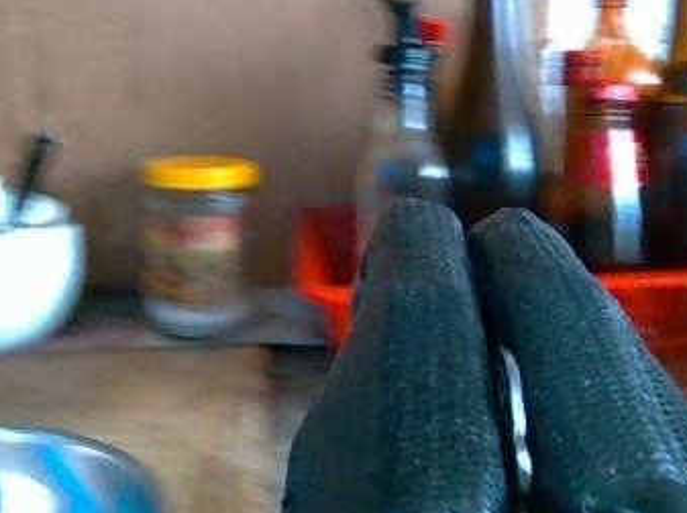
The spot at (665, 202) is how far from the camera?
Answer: 474 millimeters
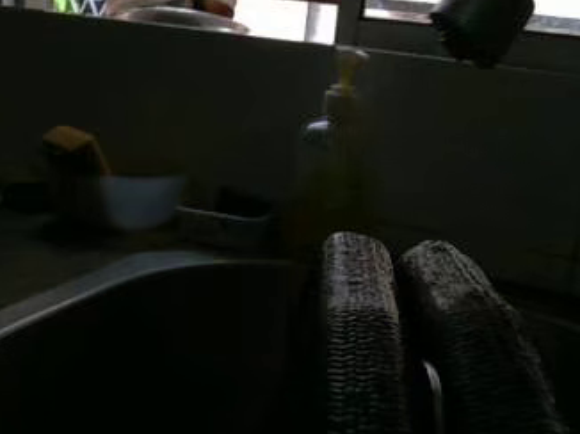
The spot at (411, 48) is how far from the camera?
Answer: 707 millimeters
